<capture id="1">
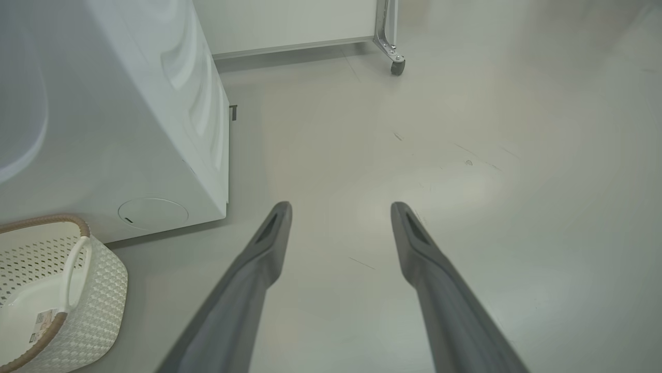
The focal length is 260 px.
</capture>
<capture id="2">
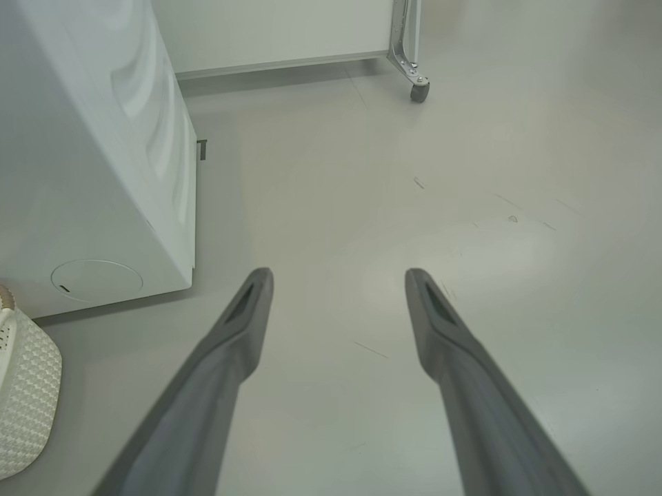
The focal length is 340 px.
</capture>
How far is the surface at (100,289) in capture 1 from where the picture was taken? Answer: 37.4 cm
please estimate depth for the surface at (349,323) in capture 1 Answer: 42.1 cm
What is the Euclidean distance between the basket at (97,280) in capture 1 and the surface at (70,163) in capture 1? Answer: 17.7 cm
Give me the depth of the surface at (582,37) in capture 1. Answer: 118.0 cm
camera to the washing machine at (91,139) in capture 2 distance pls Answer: 30.4 cm
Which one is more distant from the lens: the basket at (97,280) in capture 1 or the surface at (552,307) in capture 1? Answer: The surface at (552,307) in capture 1
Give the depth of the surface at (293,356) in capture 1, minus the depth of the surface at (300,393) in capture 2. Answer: -6.1 cm
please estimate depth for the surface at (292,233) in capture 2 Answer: 63.7 cm
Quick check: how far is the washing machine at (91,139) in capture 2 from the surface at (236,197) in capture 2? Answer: 39.3 cm
